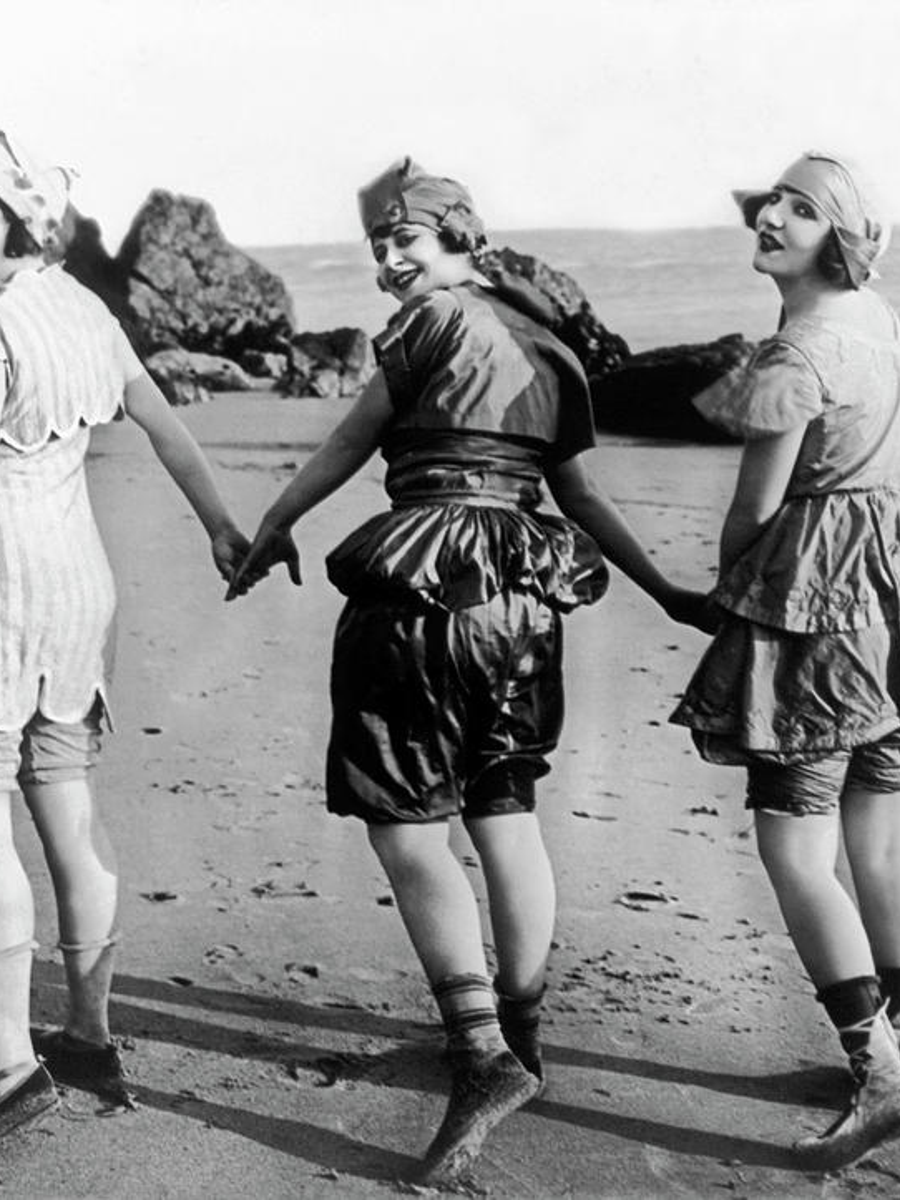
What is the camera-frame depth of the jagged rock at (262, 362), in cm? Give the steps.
Edge pixels: (235, 360), (288, 365)
Actual size across the line of sight ~ 26.1 cm
Size in pixels = sqrt((288 - 235)**2 + (365 - 360)**2) = 53 px
Focal length ~ 1800 px
Distance from the camera = focal length * actual size / size in pixels = 1800 * 26.1 / 53 = 886.4 cm
